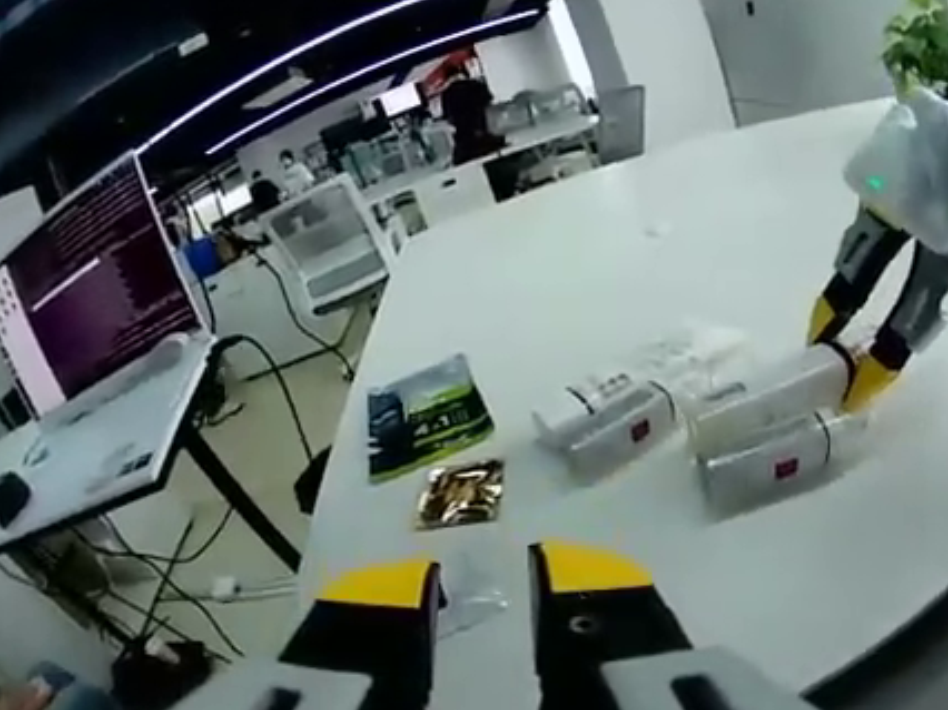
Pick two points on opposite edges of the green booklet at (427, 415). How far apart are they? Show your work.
True size ≈ 11.7 cm
Edges: (369, 440), (479, 393)
Apparent size = √((479 - 369)² + (440 - 393)²) = 120 px
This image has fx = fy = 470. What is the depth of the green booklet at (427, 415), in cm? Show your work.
Depth = focal length · true size / apparent size = 470 · 11.7 / 120 = 45.8 cm
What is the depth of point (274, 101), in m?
4.844
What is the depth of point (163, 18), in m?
2.401
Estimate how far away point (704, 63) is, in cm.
251.1
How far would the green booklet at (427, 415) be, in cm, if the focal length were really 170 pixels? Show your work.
Depth = focal length · true size / apparent size = 170 · 11.7 / 120 = 16.6 cm
